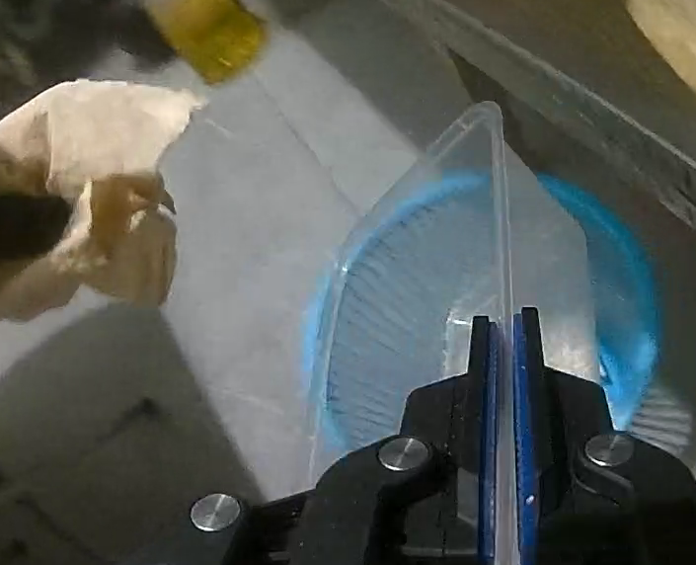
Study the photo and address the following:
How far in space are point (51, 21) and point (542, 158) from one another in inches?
53.58

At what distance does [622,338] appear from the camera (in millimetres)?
361

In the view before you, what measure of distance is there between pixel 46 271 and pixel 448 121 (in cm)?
69.4

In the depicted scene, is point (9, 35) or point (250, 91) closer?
point (250, 91)

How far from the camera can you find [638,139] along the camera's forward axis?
238mm

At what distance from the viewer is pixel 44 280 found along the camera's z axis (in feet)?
0.550

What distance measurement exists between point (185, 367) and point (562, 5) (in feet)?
2.285

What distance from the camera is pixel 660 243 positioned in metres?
0.566

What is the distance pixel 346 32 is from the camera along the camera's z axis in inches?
39.57

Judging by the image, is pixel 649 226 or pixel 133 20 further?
pixel 133 20

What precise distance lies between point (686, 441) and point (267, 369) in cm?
48.8

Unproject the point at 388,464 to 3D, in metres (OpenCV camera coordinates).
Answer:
(0.005, 0.025, 0.081)

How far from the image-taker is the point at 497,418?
0.102m

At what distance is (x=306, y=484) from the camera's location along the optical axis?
658 millimetres

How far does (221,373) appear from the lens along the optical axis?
2.593ft

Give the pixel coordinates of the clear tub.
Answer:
(451, 242)

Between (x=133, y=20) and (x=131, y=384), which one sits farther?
(x=133, y=20)

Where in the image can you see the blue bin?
(604, 254)

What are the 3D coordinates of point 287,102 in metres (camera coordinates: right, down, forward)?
(-0.108, -0.294, 0.984)
